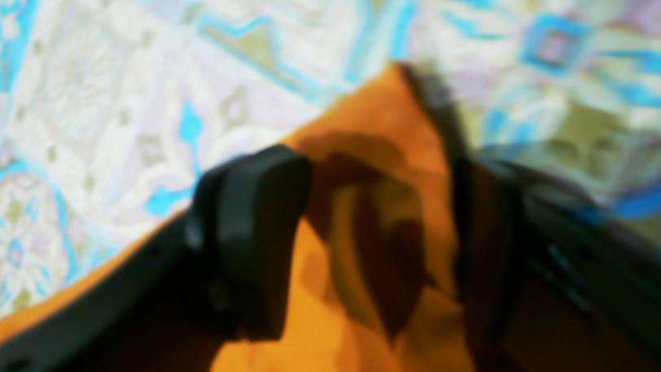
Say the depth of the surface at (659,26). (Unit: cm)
The surface at (659,26) has a depth from the camera of 9.8 cm.
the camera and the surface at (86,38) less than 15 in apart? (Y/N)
Y
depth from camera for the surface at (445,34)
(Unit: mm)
The surface at (445,34) appears at a camera distance of 123 mm.
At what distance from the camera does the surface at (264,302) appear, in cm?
Along the camera's viewing axis, the surface at (264,302) is 8.7 cm out.
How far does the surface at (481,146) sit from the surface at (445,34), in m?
Measured in 3D, the distance from the surface at (445,34) to the surface at (481,146) is 0.033 m.
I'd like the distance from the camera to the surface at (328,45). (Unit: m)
The surface at (328,45) sits 0.142 m from the camera.
